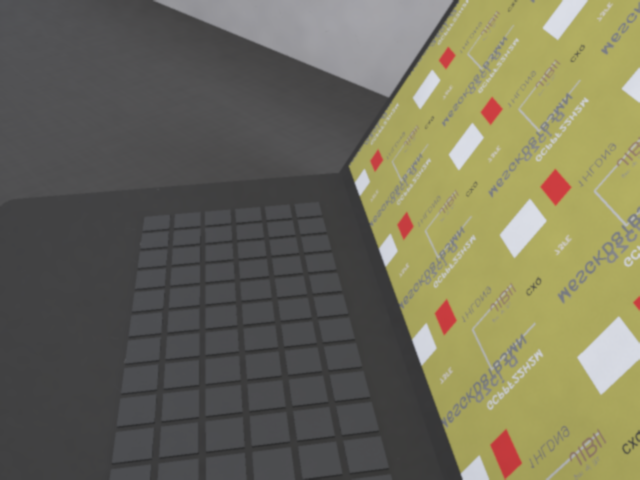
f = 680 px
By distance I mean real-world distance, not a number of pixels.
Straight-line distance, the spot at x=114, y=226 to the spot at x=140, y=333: 106 millimetres.
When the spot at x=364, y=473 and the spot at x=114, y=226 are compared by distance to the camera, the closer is the spot at x=364, y=473.
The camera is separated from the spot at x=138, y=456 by 280 millimetres.
